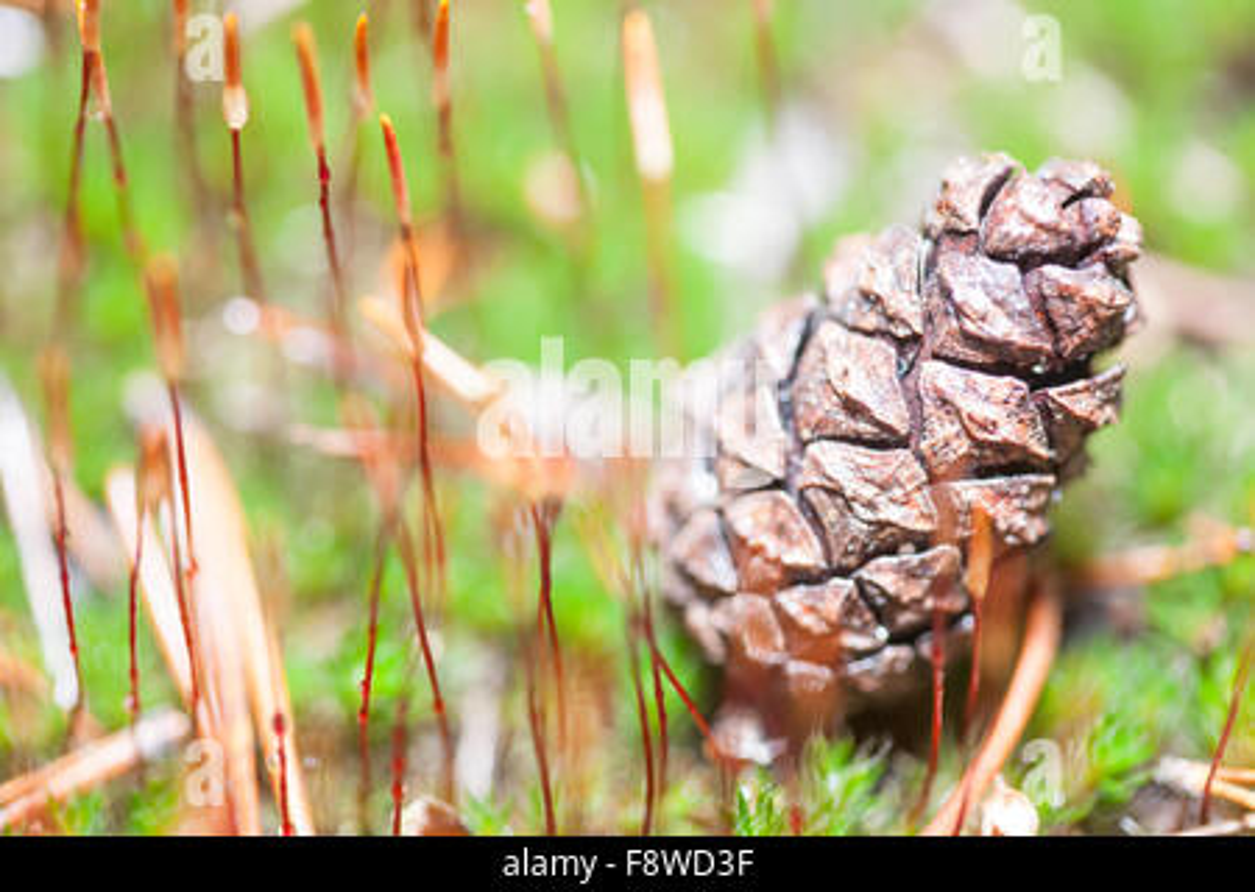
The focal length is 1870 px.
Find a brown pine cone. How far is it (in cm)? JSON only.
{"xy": [891, 439], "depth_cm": 10.4}
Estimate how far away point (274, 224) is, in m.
0.147
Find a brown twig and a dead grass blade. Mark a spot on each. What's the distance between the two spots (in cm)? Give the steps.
Brown twig: at (1008, 712), depth ≈ 11.2 cm
Dead grass blade: at (244, 620), depth ≈ 11.8 cm
Gap in the image plane ≈ 4.7 cm
Depth gap = 11.8 - 11.2 = 0.6 cm
Total distance = sqrt(gap in the image plane^2 + depth gap^2) = sqrt(4.7^2 + 0.6^2) = 4.7 cm
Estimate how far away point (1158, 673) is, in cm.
11.7
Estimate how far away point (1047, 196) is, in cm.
10.2
